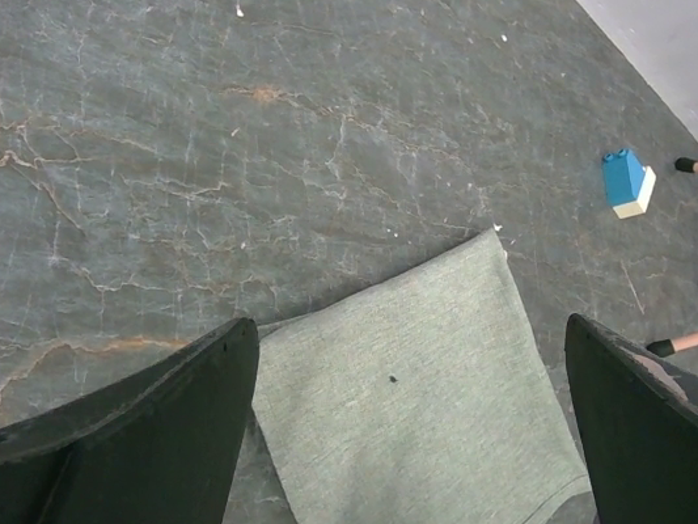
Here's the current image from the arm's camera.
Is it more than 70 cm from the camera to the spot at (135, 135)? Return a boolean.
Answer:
false
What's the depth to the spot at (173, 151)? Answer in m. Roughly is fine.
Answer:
0.34
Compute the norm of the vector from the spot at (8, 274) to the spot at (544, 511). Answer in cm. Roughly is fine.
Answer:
42
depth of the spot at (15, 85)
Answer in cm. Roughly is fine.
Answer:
30
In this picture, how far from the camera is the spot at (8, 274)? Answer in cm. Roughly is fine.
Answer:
28
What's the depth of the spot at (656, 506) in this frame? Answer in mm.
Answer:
88
